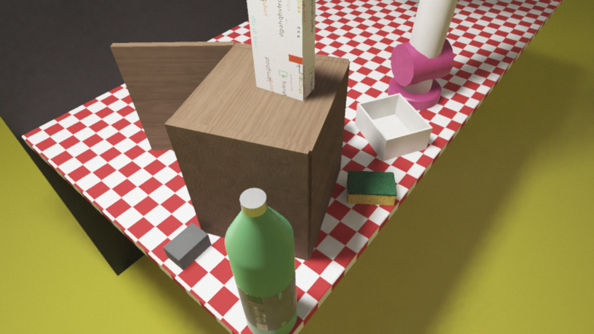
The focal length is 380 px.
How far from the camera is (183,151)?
60.1cm

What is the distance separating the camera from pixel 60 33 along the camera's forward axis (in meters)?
0.96

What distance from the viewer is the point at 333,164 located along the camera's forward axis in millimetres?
759

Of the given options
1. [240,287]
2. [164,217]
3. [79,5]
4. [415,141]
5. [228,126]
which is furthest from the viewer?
[79,5]

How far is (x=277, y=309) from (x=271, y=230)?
6.37 inches

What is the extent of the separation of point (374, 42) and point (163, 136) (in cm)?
79.0

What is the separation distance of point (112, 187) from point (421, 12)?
32.22 inches

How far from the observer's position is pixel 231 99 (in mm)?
610

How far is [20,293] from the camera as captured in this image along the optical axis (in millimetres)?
1467

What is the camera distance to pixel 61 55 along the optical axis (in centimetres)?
98.0

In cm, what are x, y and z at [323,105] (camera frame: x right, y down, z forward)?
(4.2, -9.6, 59.4)

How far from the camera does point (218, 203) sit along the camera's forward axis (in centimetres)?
67.7

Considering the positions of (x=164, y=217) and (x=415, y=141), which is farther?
(x=415, y=141)

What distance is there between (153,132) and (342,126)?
1.484 ft

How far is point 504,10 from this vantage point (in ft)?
4.78

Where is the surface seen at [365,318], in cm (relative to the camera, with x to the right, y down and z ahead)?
(24.9, 54.9, 137.4)

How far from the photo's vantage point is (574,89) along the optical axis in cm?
233.2

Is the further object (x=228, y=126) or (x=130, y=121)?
(x=130, y=121)

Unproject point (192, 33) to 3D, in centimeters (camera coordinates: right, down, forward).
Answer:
(-34.9, -44.7, 126.8)

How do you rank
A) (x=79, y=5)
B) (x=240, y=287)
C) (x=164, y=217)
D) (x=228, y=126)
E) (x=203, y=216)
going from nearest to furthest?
(x=240, y=287), (x=228, y=126), (x=203, y=216), (x=164, y=217), (x=79, y=5)

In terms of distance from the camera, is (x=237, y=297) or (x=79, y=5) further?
(x=79, y=5)

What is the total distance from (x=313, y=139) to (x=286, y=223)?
0.430ft

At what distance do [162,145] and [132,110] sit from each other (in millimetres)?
213
